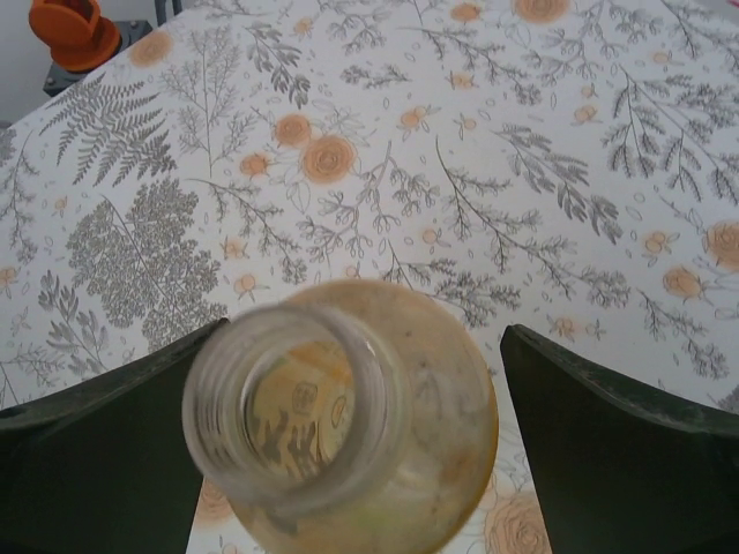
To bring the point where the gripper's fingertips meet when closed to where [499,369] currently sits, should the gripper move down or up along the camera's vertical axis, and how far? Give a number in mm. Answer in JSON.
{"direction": "down", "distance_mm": 34}

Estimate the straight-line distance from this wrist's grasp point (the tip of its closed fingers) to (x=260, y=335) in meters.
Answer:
0.05

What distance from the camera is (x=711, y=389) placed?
233 millimetres

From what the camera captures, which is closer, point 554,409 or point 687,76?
point 554,409

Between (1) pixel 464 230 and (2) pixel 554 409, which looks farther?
(1) pixel 464 230

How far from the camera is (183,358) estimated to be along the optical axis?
0.367 ft

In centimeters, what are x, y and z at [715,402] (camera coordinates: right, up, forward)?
(17.7, -6.5, 23.1)

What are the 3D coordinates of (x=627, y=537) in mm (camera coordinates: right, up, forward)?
(45, -46, 80)

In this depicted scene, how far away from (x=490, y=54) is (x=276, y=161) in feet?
0.58

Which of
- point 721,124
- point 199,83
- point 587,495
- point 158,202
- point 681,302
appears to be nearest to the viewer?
point 587,495

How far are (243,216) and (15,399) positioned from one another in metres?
0.20

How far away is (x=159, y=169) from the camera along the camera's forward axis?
351 millimetres

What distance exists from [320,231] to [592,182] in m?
0.18

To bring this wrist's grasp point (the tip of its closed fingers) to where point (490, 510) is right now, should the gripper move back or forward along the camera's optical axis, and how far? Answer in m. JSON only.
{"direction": "forward", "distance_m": 0.083}

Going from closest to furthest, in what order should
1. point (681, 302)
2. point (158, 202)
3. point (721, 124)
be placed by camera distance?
point (681, 302)
point (721, 124)
point (158, 202)

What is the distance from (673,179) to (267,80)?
300 mm

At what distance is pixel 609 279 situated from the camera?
26.2 centimetres

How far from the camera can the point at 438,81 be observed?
0.33m

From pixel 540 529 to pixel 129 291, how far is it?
294 millimetres

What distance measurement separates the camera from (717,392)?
233 millimetres

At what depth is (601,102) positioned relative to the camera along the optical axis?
11.98 inches

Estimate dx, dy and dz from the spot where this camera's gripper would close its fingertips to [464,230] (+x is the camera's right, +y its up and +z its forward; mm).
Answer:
(61, 48, 139)

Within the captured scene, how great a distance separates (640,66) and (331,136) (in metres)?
0.22

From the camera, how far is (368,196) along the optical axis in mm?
310

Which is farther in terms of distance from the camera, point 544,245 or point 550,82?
point 550,82

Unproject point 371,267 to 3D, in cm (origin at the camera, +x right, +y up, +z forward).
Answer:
(0.0, 0.5, 29.1)

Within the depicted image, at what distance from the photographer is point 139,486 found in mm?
92
